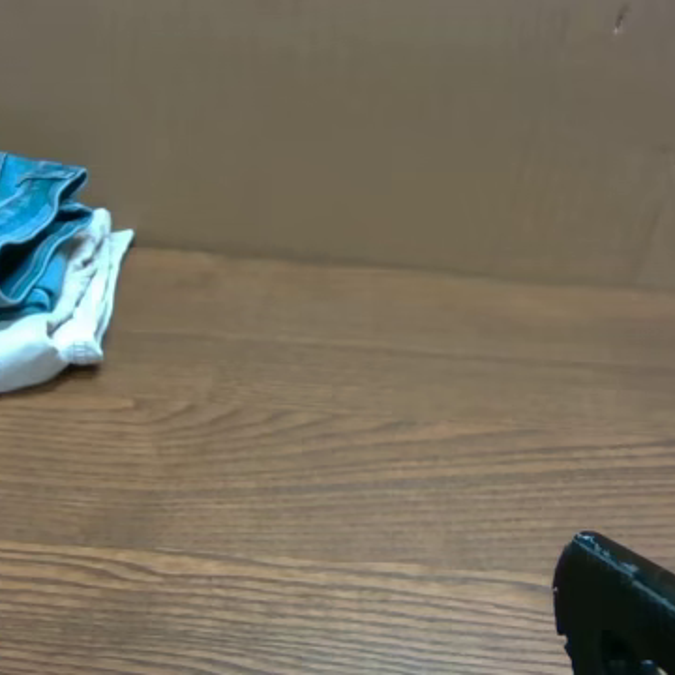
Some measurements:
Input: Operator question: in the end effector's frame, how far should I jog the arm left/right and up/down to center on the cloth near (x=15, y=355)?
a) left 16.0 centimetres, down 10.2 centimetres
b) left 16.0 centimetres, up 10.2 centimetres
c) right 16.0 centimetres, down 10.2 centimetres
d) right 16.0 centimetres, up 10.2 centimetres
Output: a
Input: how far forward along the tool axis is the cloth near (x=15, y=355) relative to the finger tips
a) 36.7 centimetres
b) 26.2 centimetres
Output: b
